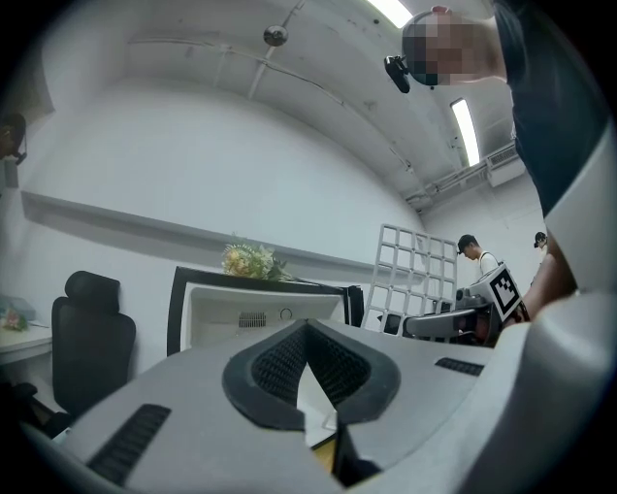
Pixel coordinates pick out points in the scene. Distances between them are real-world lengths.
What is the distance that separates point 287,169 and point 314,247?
0.647 m

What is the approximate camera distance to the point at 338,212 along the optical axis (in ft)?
3.976

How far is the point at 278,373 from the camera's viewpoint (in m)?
0.068

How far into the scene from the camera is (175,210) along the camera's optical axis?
1.883 feet

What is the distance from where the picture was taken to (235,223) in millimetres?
734

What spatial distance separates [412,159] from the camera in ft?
5.966

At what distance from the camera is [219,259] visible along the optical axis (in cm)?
72.7

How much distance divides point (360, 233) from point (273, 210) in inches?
32.18

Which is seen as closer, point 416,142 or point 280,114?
point 280,114

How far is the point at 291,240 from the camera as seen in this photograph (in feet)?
2.932

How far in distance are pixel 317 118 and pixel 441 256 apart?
1891 mm

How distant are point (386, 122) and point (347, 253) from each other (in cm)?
180.7

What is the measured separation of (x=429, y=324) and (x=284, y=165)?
3.977ft

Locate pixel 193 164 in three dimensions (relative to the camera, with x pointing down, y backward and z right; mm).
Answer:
(-495, -672, -686)

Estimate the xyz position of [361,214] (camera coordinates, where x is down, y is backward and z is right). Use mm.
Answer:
(-330, -1401, 529)

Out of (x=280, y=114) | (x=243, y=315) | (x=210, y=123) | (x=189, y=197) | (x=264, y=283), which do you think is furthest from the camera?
(x=280, y=114)

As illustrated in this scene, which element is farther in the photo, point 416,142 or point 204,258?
point 416,142

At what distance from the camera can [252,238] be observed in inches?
30.19

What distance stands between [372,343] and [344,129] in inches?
81.60

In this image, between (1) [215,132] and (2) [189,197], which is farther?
(1) [215,132]

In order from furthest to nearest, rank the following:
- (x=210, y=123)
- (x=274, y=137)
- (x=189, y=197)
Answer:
(x=274, y=137)
(x=210, y=123)
(x=189, y=197)

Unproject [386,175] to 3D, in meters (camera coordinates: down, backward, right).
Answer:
(-1.149, -2.048, 1.249)

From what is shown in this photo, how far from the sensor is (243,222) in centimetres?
76.2
